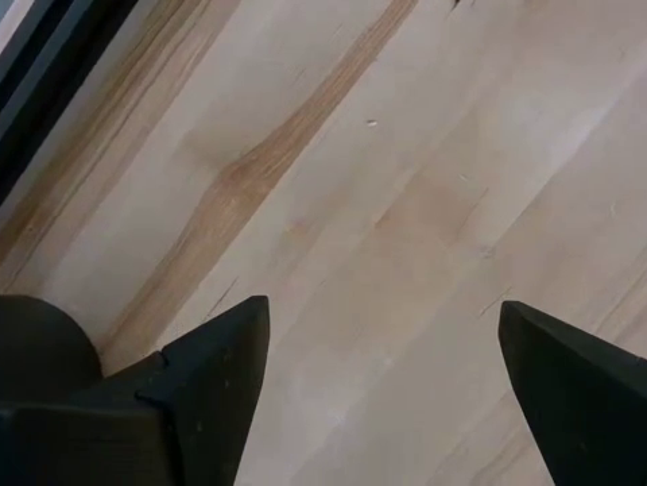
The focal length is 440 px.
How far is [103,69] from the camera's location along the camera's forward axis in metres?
0.20

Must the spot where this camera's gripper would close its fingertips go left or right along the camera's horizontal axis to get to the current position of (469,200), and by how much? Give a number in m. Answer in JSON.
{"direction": "right", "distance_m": 0.043}

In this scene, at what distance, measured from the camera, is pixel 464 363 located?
0.18 meters

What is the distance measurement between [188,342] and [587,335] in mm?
76

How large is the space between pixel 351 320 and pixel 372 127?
0.270 feet

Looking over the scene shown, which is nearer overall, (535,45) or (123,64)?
(535,45)

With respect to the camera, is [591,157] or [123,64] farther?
[123,64]

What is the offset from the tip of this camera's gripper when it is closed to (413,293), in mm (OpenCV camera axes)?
(21, 1, 76)

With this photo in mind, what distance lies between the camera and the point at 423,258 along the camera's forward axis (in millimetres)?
182

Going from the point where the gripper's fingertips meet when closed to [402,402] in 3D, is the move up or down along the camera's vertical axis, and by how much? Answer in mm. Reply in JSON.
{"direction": "down", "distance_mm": 50}

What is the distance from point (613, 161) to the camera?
0.553ft

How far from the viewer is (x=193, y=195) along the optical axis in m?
0.19

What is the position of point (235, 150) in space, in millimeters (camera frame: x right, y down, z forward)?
(-37, -39, 190)

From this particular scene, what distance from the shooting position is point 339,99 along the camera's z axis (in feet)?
0.60

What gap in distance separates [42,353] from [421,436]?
0.518 feet

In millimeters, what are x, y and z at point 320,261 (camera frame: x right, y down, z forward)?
(-1, 8, 189)

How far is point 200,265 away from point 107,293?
0.151ft

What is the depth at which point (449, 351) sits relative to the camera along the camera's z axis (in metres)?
0.18

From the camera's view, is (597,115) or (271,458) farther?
(271,458)

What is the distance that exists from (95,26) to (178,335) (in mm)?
135

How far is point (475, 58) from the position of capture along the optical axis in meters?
0.17

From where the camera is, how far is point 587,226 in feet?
0.56

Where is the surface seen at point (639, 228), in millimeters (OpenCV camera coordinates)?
(129, -6, 169)

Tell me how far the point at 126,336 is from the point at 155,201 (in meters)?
0.06

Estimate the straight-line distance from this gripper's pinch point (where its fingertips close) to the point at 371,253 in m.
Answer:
0.08
